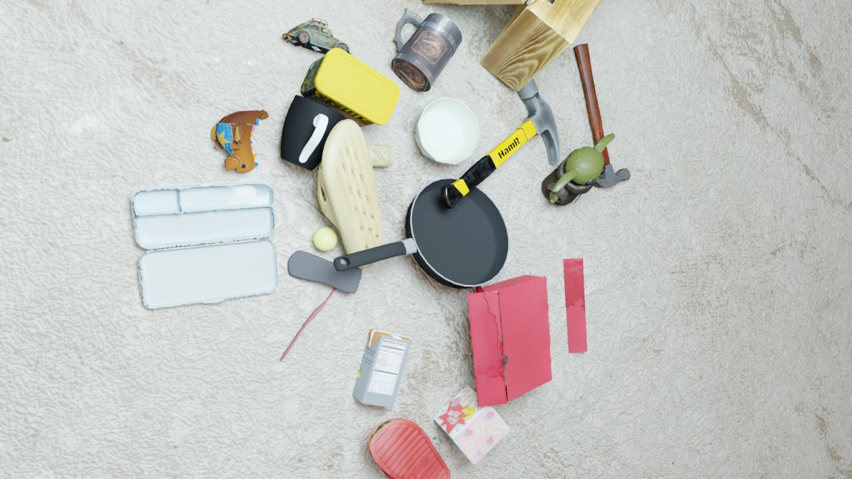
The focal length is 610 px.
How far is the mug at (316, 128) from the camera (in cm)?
94.6
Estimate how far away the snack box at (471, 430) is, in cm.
114.5
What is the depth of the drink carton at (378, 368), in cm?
107.7
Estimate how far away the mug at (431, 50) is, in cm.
104.7
